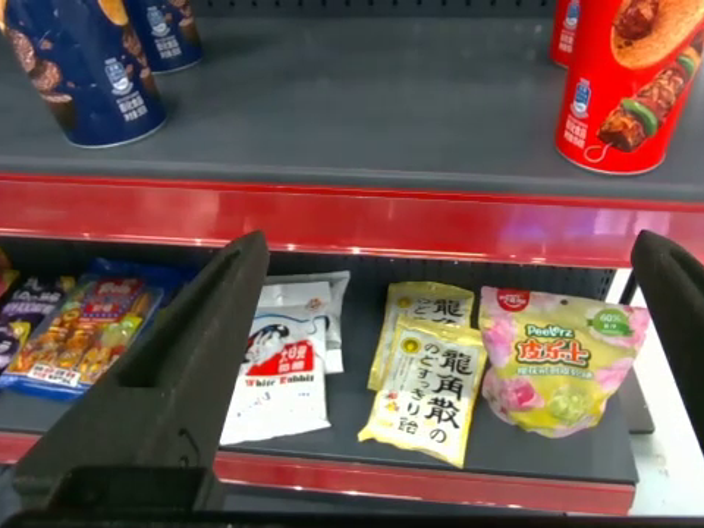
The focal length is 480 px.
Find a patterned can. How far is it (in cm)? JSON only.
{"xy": [641, 37], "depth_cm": 23.2}
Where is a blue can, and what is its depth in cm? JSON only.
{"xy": [169, 35], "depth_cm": 39.2}
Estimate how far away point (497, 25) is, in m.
0.47
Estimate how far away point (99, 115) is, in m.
0.30
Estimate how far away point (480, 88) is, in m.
0.37
